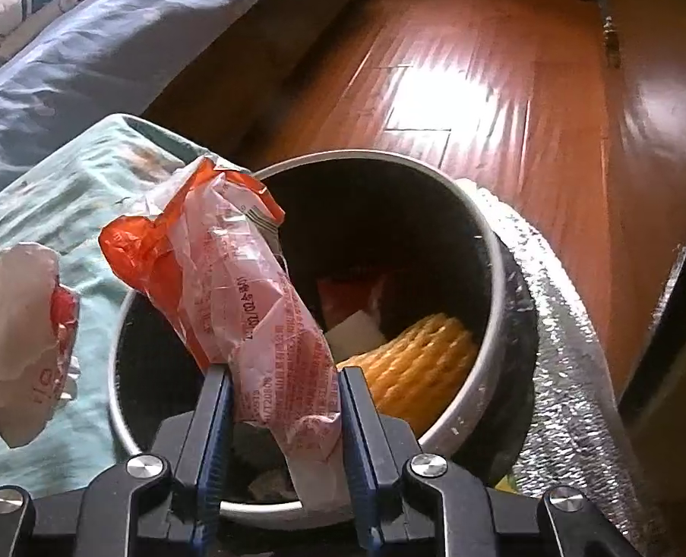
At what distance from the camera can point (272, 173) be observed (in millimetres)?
278

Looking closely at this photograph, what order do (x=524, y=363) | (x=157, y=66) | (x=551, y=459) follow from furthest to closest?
(x=157, y=66) → (x=551, y=459) → (x=524, y=363)

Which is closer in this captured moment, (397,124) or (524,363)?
(524,363)

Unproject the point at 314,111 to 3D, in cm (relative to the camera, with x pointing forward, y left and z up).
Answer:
(119.1, 6.8, 44.3)

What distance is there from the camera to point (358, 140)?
1058mm

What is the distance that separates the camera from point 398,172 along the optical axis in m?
0.246

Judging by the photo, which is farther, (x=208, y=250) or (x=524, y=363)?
(x=524, y=363)

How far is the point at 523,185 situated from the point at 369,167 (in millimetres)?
652

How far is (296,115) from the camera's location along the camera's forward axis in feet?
3.953

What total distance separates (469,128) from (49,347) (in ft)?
3.184

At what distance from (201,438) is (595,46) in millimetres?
1308

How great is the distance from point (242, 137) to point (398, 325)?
99.2cm

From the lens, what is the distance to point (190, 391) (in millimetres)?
265

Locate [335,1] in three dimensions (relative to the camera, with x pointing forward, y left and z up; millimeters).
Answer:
(1384, 0, 932)

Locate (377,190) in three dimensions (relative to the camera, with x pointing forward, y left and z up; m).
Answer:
(0.264, -0.020, 0.050)

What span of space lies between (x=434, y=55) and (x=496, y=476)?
48.36 inches

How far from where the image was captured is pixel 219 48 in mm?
961

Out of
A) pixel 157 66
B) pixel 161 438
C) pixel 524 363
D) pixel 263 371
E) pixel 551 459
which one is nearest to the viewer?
pixel 161 438

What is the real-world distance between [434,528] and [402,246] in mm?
217

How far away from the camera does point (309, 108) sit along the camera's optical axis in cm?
120.2

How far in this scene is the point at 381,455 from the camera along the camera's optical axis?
0.086 meters

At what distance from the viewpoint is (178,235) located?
13.0cm

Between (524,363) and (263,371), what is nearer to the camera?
(263,371)
